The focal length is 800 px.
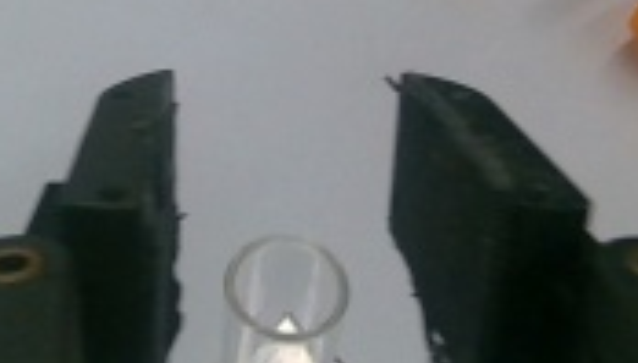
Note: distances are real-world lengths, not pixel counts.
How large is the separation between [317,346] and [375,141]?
190 mm

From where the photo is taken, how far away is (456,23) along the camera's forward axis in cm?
32.6

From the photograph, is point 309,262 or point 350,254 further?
point 350,254

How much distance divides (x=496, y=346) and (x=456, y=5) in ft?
0.880

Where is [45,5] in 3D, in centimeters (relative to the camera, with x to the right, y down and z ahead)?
(-10.2, -6.6, 28.4)

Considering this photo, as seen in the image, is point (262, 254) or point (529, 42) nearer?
point (262, 254)

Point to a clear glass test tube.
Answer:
[280,350]

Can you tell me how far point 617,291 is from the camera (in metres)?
0.073

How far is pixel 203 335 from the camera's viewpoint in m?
0.213

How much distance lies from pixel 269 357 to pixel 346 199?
16.8 centimetres

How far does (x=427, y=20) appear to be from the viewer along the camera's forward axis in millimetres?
324

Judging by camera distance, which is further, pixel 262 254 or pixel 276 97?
pixel 276 97

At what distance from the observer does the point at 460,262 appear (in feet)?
0.296

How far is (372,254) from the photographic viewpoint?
0.799 ft

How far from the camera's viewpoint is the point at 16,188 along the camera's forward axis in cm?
22.8

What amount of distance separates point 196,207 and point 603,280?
6.92 inches

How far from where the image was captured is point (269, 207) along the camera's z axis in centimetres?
24.6

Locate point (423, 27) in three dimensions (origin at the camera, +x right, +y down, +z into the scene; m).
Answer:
(0.040, -0.061, 0.321)
